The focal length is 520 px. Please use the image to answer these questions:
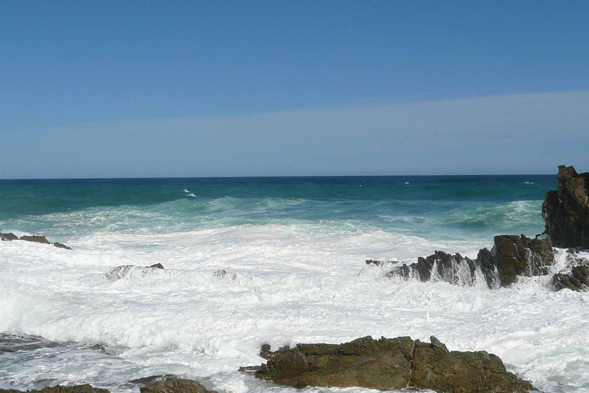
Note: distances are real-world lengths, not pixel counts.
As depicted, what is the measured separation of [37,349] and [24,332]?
1503 mm

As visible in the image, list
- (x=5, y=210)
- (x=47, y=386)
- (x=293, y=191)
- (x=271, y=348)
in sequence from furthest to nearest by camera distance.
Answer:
(x=293, y=191), (x=5, y=210), (x=271, y=348), (x=47, y=386)

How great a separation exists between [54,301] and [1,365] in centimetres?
380

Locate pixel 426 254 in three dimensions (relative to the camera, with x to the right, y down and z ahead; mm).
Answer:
(5673, 2496, 22009)

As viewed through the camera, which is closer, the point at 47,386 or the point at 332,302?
the point at 47,386

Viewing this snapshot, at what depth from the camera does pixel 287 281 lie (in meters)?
15.2

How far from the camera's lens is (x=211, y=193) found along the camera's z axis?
63.2 meters

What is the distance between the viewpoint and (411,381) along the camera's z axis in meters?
8.89

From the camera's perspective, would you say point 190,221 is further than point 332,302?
Yes

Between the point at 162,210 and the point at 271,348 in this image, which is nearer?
the point at 271,348

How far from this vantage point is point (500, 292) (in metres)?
14.1

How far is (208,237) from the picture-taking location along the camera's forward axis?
28.2m

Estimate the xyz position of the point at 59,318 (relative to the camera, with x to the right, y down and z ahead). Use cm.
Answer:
(-542, 282, 1251)

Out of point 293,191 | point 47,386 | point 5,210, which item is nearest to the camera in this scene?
point 47,386

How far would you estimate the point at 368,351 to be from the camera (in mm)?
9547

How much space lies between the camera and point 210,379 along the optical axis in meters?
9.24

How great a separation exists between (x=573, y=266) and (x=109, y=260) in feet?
51.9

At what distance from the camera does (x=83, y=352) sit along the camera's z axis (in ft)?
35.6

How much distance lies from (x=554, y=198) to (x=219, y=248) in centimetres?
1431

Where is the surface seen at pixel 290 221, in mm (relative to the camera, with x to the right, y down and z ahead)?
(-228, 1619, 33835)

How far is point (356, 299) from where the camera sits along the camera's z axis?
13.7 meters

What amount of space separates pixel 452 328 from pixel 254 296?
519 centimetres

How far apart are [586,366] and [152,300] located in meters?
10.0
